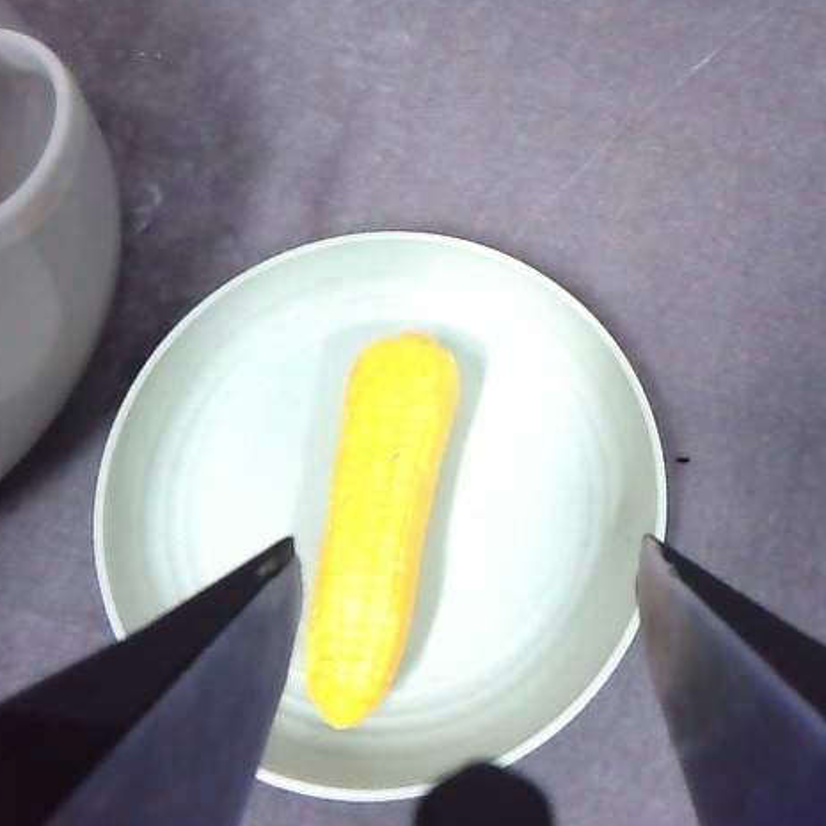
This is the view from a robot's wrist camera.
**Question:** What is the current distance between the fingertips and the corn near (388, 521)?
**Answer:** Around 13.2 cm, I'd say.

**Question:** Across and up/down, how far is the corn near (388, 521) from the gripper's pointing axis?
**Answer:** To center the corn near (388, 521) on the tool axis, the gripper moves 2.7 cm to the left and 5.9 cm down.

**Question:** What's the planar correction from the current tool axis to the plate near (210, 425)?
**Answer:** Move 10.0 cm to the left and 4.7 cm down.

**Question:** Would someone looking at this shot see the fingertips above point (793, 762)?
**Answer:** Yes.

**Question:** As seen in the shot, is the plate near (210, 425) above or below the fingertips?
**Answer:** The plate near (210, 425) appears above the fingertips in the shot.

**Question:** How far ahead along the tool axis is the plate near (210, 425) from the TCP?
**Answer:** 16.9 cm forward.

